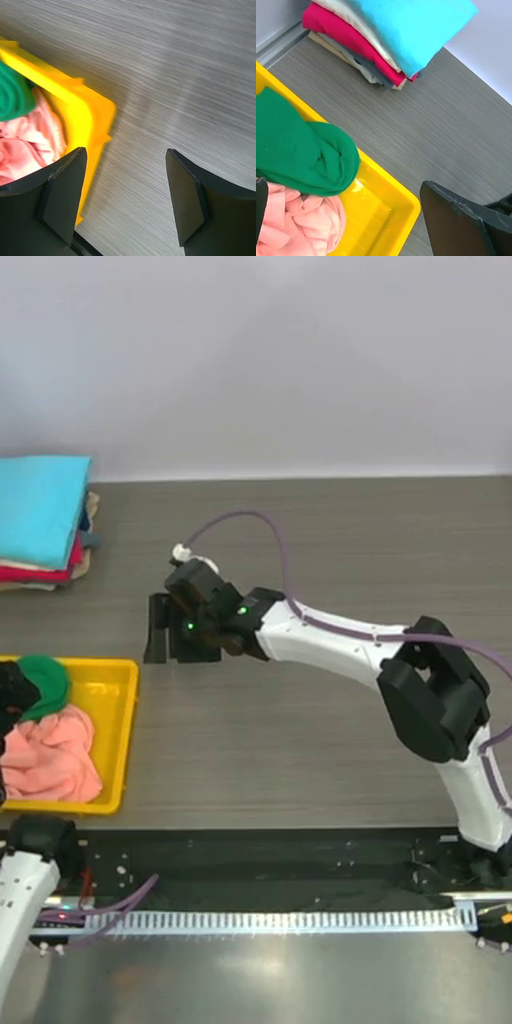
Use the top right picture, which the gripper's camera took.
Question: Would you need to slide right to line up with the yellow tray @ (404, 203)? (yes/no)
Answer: yes

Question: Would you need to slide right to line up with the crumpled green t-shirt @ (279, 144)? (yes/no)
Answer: no

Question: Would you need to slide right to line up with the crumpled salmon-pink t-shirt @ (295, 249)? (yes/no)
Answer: no

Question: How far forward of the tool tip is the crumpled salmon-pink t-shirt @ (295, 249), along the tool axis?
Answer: Something like 3.2 cm.

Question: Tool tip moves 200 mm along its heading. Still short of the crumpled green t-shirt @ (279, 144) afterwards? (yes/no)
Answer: no

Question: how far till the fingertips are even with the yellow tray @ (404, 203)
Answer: 11.6 cm from the fingertips.

